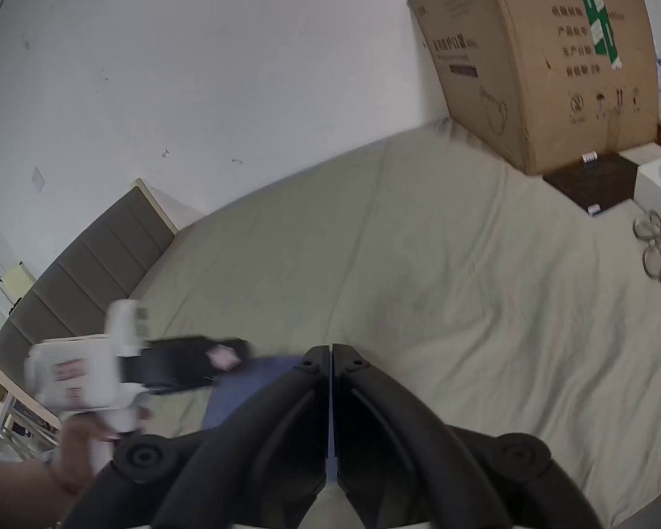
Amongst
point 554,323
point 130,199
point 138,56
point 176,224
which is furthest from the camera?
point 176,224

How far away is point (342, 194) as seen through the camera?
2.408ft

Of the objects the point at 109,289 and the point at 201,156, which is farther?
the point at 201,156

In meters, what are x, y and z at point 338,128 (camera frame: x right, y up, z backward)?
(0.032, 0.549, -0.977)

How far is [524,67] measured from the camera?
0.303 meters

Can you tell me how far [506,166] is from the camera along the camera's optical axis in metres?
0.500

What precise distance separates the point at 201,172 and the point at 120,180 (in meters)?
0.606

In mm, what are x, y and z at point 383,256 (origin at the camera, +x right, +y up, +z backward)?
(95, 14, -474)

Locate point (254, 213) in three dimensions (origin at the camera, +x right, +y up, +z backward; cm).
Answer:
(-28.0, 18.5, -93.6)

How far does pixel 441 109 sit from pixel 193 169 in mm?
1165

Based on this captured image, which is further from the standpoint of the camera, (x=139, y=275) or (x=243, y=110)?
(x=139, y=275)

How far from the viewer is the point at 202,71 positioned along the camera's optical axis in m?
0.816

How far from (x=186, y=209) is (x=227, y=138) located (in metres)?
0.496

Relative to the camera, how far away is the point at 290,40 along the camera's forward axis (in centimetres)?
74.6

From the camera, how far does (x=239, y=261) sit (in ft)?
2.301

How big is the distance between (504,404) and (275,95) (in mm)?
1141

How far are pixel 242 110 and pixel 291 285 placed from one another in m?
0.849

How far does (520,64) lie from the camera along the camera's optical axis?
30.2 cm

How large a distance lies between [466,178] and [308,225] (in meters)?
0.408

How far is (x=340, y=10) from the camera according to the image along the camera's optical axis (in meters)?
0.654

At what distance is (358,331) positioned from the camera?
37.9 cm

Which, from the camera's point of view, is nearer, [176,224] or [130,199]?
[130,199]

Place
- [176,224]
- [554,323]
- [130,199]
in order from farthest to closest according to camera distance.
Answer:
[176,224]
[130,199]
[554,323]
